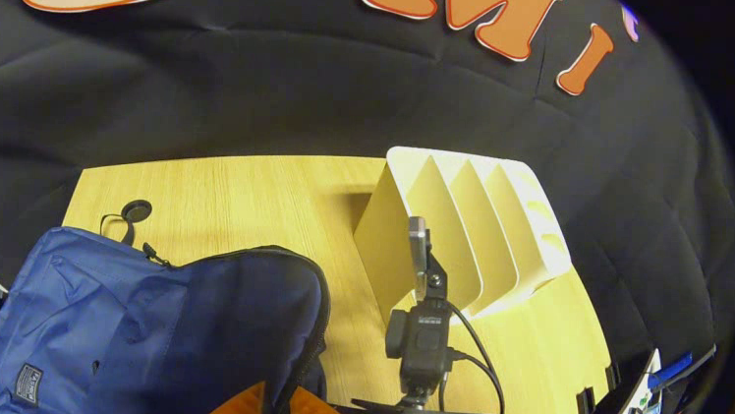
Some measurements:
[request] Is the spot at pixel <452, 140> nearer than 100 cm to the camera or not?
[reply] yes
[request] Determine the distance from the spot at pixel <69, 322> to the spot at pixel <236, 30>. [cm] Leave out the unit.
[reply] 45.6
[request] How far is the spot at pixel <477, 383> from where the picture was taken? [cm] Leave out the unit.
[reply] 43.1
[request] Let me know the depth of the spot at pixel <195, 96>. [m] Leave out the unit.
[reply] 0.414
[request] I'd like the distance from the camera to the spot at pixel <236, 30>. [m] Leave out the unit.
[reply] 0.342
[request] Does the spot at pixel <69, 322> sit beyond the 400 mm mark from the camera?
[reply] no
